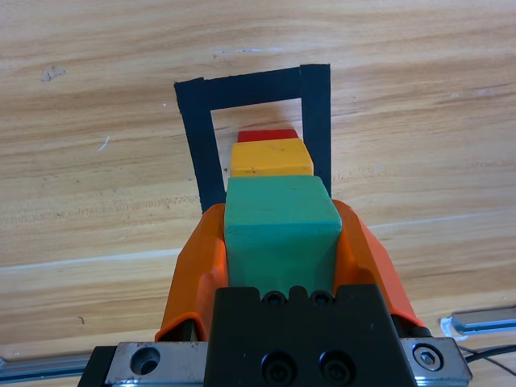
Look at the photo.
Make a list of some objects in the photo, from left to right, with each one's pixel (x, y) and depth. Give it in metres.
black tape square: [197, 97], 0.212 m
red block: [259, 135], 0.219 m
yellow block: [285, 156], 0.160 m

